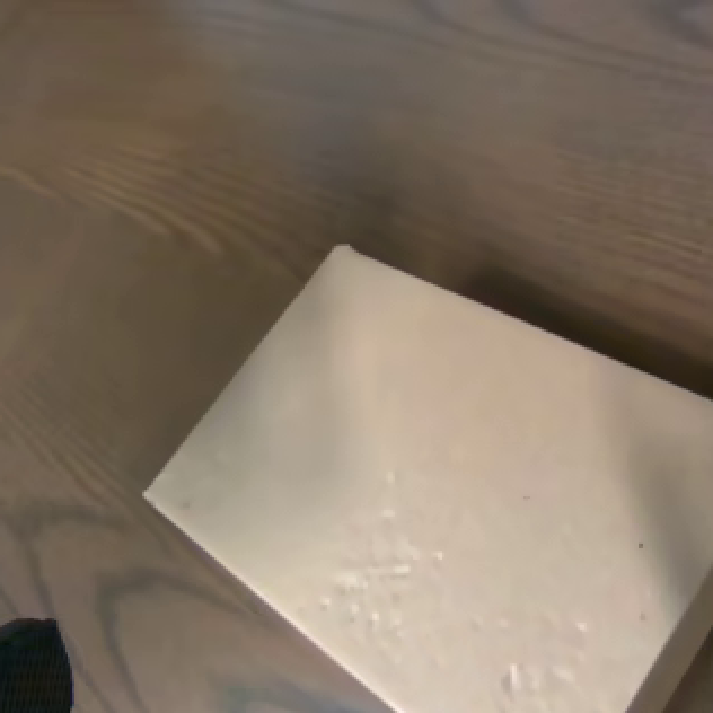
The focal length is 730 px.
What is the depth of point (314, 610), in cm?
24.6
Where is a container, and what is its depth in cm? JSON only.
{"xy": [479, 574], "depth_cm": 23.2}
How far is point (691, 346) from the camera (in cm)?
34.7
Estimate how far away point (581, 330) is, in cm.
37.3
